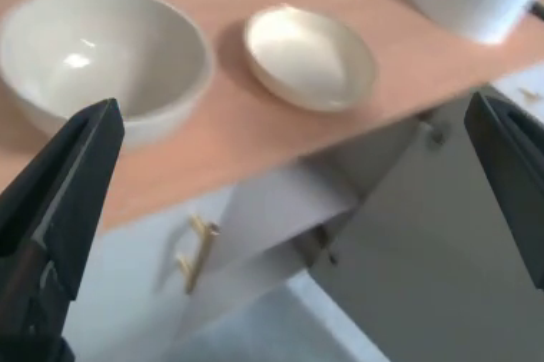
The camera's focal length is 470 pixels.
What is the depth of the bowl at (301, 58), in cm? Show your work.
Actual size ≈ 13.6 cm
Opposite edges: (246, 43), (374, 78)
Size in pixels = sqrt((374 - 246)^2 + (78 - 43)^2) = 133 px
Distance from the camera = focal length * actual size / size in pixels = 470 * 13.6 / 133 = 48.1 cm
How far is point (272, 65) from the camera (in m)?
0.46
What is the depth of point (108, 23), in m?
0.39
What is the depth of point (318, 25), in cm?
51.8
